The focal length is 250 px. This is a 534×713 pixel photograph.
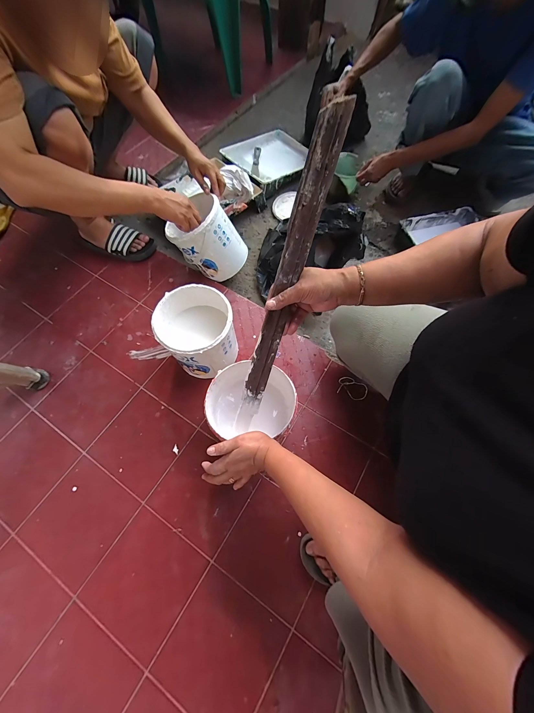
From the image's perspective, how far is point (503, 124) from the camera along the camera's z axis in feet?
2.522

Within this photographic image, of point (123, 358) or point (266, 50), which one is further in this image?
point (266, 50)

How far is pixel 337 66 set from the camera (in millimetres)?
944

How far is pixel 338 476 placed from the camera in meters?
0.596

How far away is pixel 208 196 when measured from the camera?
71.5 cm

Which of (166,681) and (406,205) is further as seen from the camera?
(406,205)

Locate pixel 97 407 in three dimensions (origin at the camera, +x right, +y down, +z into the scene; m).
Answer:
(-0.443, 0.133, 0.667)

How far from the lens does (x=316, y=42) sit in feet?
4.360

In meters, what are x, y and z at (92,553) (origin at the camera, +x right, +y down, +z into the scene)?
(-0.372, 0.417, 0.542)

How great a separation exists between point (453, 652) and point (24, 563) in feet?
2.507

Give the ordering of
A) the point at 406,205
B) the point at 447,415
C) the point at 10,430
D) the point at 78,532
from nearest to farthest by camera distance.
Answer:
the point at 447,415, the point at 78,532, the point at 10,430, the point at 406,205

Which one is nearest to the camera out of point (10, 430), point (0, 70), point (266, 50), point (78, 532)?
point (0, 70)

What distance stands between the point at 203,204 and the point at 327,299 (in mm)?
551

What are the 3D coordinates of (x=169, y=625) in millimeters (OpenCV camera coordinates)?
(-191, 523, 497)

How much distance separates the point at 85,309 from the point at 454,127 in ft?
4.141

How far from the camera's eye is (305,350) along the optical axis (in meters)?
0.745

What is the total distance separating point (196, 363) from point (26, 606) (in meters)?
0.580

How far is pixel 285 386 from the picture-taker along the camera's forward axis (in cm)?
61.5

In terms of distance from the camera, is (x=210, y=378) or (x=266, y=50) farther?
(x=266, y=50)

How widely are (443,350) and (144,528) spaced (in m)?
0.663

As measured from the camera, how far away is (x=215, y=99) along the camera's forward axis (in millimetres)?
1298

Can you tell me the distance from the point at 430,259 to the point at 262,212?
80.0cm

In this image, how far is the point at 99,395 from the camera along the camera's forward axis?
680mm
